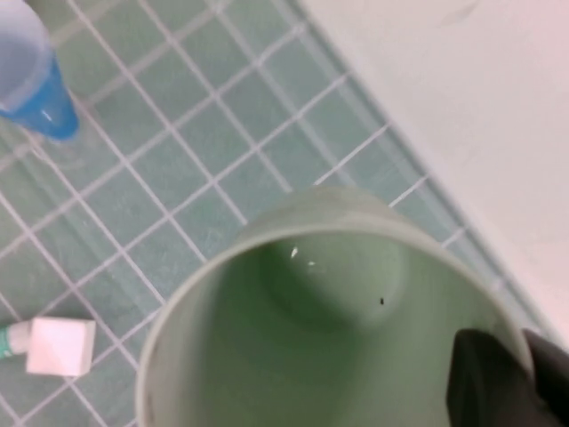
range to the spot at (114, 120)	16 inches
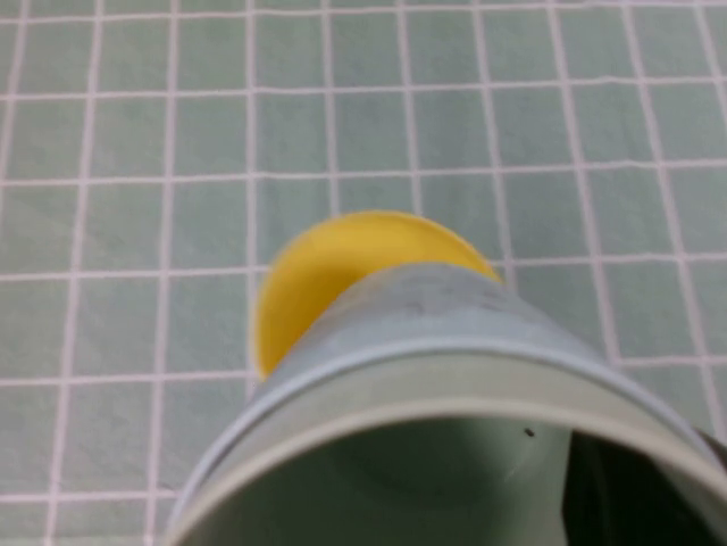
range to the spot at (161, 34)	15 inches
